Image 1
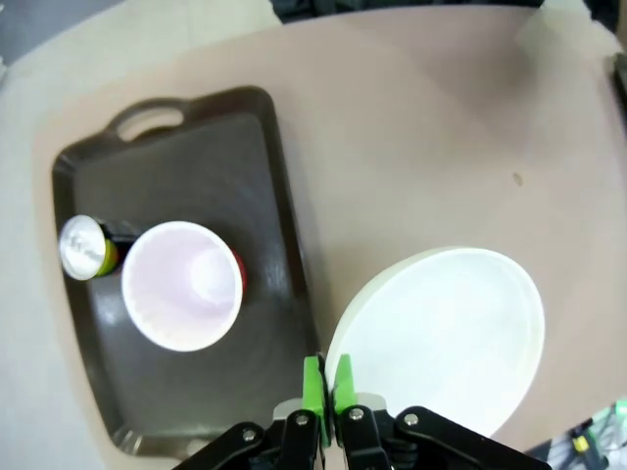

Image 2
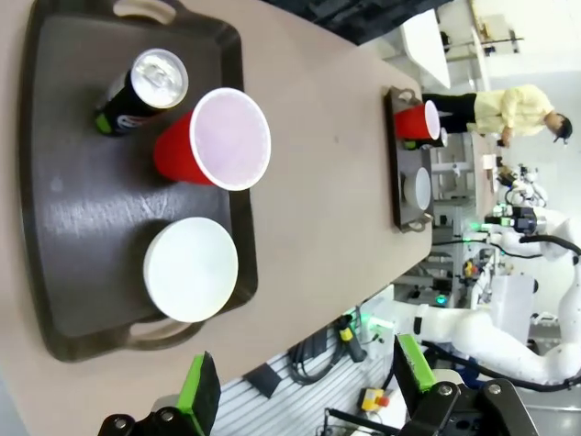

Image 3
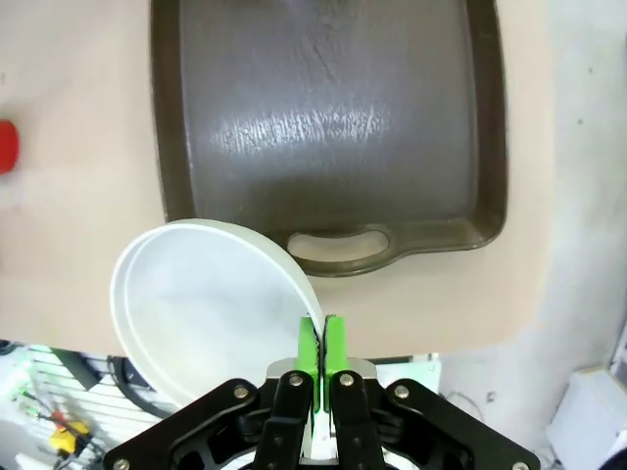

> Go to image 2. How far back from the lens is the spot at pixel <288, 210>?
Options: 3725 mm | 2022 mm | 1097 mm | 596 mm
596 mm
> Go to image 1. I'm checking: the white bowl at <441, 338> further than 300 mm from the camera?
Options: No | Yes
No
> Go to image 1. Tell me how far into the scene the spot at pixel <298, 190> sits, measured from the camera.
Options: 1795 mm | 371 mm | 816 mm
371 mm
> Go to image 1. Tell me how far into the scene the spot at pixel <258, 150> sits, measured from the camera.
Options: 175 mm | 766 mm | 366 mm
366 mm
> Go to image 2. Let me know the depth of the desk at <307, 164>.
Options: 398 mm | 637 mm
637 mm
